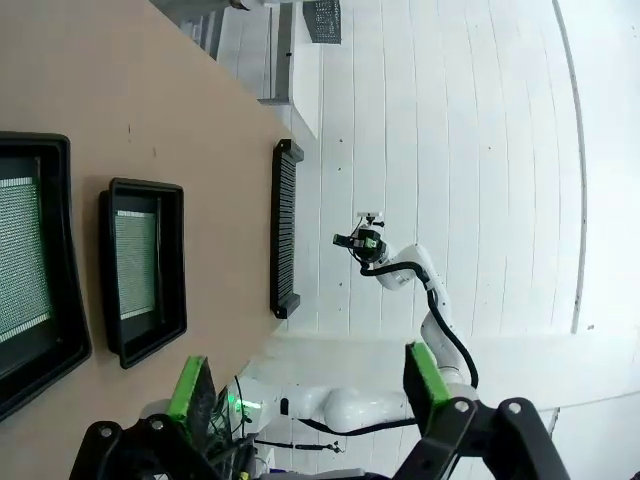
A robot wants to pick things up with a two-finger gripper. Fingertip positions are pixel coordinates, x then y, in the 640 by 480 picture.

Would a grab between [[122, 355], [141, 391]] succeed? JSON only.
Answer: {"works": false, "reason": "finger_hits_object"}

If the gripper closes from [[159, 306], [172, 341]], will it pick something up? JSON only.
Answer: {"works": true}

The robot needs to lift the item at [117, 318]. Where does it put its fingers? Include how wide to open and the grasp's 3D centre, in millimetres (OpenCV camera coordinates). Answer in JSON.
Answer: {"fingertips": [[87, 286], [121, 278]], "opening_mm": 54, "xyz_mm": [-214, 38, 319]}

